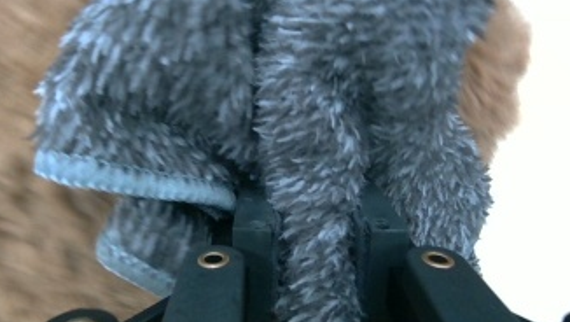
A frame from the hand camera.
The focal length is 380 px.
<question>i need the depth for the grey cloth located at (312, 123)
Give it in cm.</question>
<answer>8.4 cm</answer>
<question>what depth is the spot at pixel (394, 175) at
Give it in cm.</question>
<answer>10.0 cm</answer>
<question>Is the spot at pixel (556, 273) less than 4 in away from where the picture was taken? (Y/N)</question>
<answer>N</answer>
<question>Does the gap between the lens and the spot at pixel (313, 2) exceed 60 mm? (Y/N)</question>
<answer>Y</answer>
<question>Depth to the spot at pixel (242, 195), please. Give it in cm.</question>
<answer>8.9 cm</answer>
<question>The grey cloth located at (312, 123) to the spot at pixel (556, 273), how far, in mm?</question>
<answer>175 mm</answer>
